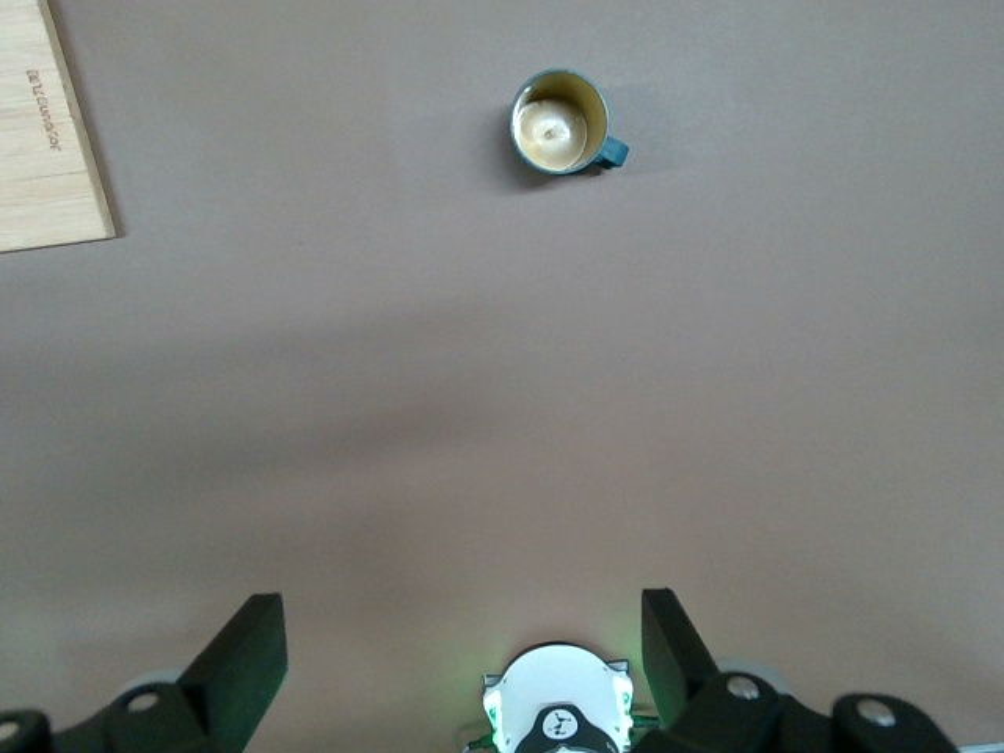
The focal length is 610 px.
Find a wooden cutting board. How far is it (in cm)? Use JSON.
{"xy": [54, 203], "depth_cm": 58.7}
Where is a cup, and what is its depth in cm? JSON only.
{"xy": [559, 116], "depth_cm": 58.1}
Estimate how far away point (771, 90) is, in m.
0.575
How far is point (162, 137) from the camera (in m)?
0.584
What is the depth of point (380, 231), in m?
0.610
